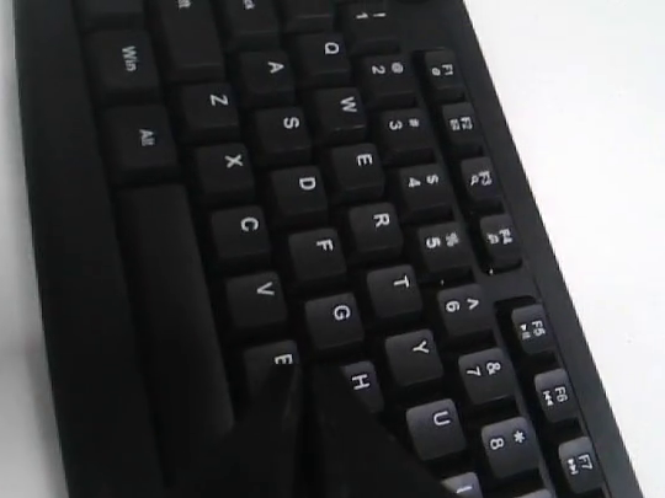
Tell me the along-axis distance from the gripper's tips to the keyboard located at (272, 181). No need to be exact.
Around 6 cm forward.

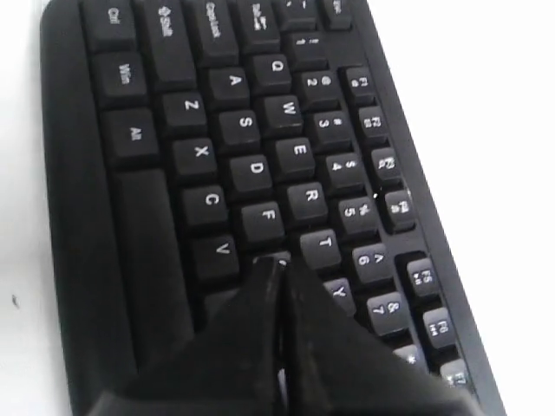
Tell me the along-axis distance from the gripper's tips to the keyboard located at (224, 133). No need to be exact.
Around 6 cm forward.

